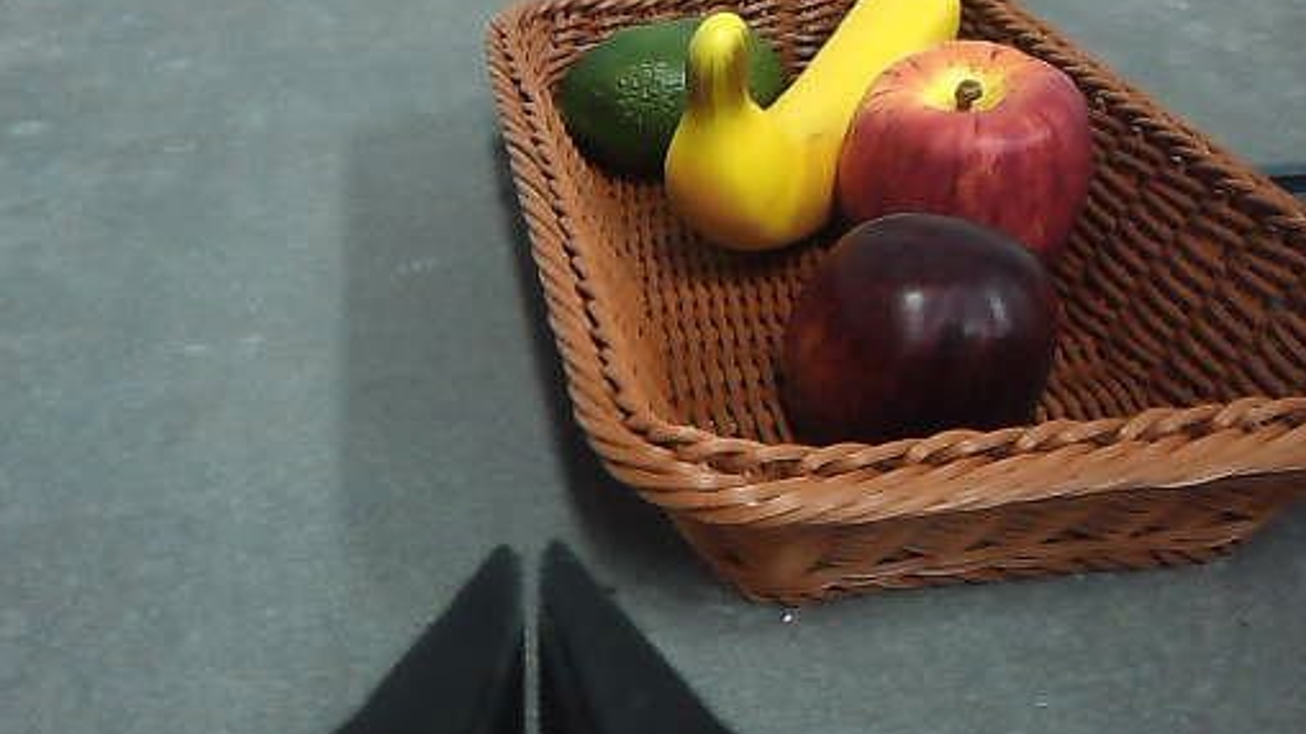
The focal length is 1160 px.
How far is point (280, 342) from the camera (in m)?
0.372
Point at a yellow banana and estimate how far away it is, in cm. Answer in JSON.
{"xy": [819, 106], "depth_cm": 37.3}
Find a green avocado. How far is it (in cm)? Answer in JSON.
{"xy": [647, 85], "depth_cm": 41.1}
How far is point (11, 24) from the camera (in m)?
0.639
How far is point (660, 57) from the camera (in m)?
0.416
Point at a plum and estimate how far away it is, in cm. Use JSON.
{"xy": [924, 327], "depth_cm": 26.4}
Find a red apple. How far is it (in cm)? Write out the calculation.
Position in the image: (966, 137)
Endpoints: (855, 118), (1091, 166)
Size in pixels = sqrt((1091 - 855)**2 + (166 - 118)**2) = 241 px
Actual size ~ 6.6 cm
Depth = focal length * actual size / size in pixels = 1160 * 6.6 / 241 = 31.8 cm
